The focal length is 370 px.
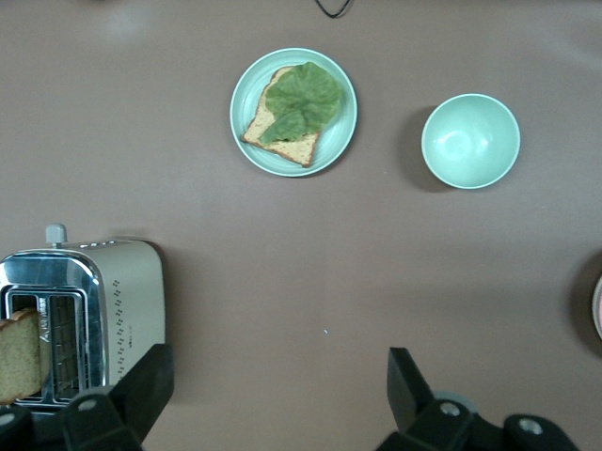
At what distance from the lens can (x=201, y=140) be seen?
1.982ft

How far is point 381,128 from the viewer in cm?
57.6

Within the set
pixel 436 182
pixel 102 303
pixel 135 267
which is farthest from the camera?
pixel 436 182

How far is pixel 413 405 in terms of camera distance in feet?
0.38

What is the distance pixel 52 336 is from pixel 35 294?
0.06 meters

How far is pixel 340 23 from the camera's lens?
1.883 feet

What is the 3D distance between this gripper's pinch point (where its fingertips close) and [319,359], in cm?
46.8

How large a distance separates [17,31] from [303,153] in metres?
0.54

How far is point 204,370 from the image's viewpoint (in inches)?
24.60

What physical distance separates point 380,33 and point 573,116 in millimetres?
320

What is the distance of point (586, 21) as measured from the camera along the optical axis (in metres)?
0.54

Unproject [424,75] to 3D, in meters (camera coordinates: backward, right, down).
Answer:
(-0.566, 0.188, -0.241)

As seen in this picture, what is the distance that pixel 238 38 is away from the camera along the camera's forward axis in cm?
59.0

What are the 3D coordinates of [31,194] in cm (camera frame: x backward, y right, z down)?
(-63.8, -48.1, -6.3)

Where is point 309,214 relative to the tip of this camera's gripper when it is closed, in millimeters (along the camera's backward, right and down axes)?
(-429, 20, -86)

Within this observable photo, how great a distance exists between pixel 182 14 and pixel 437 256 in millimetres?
573

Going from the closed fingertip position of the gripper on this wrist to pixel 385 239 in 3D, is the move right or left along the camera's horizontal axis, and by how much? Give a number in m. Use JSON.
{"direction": "right", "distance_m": 0.140}

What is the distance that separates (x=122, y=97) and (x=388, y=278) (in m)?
0.54

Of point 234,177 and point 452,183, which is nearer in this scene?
point 452,183

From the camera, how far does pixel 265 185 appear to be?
59.8cm

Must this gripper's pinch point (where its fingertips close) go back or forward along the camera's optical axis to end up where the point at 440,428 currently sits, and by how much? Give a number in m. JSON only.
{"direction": "back", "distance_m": 0.067}

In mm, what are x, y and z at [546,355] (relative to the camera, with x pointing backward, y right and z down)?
(-570, 382, 199)

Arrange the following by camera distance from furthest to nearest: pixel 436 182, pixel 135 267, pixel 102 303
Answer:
1. pixel 436 182
2. pixel 135 267
3. pixel 102 303

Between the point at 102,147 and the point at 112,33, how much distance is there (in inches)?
7.59

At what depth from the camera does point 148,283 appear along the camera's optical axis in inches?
21.91

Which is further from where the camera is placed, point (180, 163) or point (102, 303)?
point (180, 163)

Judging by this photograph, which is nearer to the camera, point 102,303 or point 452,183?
point 102,303
